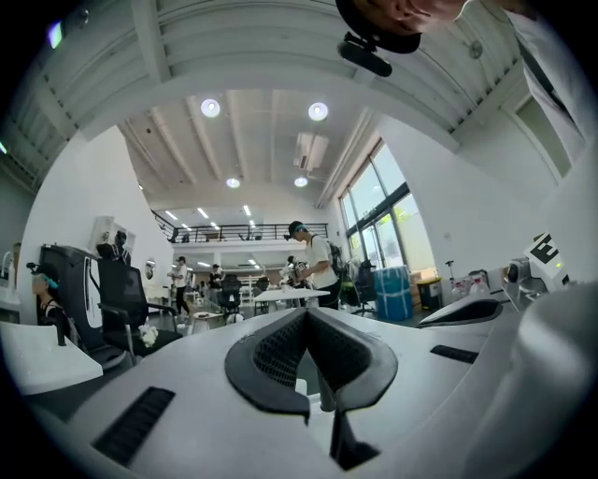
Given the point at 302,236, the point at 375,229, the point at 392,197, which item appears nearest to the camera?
the point at 302,236

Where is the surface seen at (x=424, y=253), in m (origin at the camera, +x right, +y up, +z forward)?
(2.582, -0.291, 2.417)

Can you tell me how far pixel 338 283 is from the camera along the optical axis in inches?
57.77

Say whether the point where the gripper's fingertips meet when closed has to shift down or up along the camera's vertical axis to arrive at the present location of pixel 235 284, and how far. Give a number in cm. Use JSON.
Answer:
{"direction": "down", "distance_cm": 99.1}

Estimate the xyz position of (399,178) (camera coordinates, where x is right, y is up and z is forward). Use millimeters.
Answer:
(2337, 1463, 2840)

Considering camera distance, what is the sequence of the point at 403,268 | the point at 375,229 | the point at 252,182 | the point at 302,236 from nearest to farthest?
the point at 302,236
the point at 403,268
the point at 375,229
the point at 252,182

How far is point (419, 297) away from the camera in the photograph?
2025 mm

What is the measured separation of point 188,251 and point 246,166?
4004mm

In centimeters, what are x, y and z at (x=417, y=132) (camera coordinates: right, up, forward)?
(224.7, 208.5, 189.0)

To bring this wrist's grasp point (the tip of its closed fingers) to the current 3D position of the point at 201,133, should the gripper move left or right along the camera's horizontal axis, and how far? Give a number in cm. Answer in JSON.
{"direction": "left", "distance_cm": 322.5}

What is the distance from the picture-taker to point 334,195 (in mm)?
5691

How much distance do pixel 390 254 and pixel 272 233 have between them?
170.18 inches

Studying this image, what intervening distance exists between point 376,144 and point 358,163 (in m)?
0.824

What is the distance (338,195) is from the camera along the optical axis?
18.508 ft

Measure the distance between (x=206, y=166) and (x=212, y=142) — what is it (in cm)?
120.2

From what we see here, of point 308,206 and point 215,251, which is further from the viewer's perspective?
point 308,206

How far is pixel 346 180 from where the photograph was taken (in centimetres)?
475.9

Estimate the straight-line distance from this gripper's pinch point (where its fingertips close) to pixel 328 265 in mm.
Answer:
1410

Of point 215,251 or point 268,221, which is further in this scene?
point 268,221

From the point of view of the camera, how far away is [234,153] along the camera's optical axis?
14.993 ft

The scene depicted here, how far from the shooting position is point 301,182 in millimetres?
5169

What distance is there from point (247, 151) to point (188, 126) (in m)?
2.207

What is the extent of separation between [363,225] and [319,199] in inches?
96.36

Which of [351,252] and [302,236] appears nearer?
[302,236]

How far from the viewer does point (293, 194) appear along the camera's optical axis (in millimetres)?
6246

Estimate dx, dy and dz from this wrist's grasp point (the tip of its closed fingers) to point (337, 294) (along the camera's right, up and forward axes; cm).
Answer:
(37.9, -53.9, 133.0)

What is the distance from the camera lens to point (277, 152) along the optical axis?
15.467 feet
